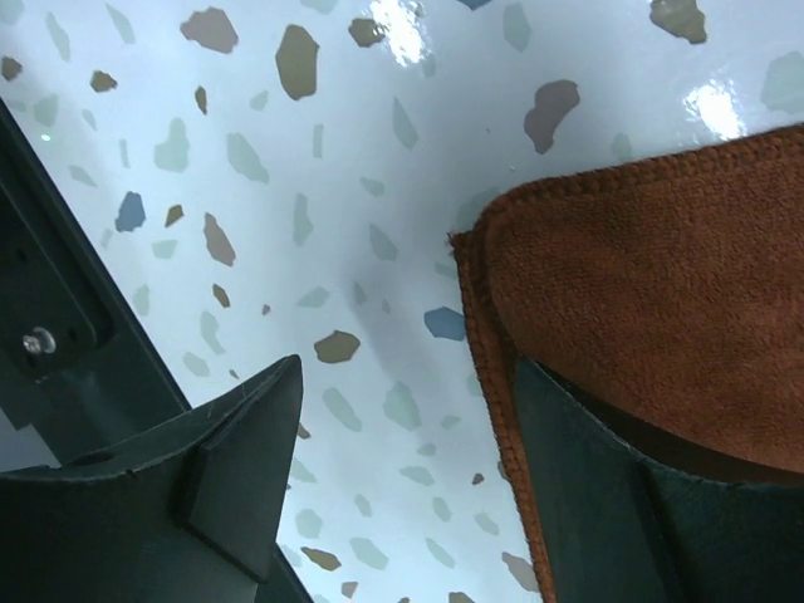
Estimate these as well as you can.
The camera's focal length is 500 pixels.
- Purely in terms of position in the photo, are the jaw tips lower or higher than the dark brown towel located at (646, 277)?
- The jaw tips are lower in the photo.
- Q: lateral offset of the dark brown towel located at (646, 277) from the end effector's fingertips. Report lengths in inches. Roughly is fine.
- 3 inches right, roughly.
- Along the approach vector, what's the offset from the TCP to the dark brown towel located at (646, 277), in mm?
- Roughly 14 millimeters ahead of the tips.
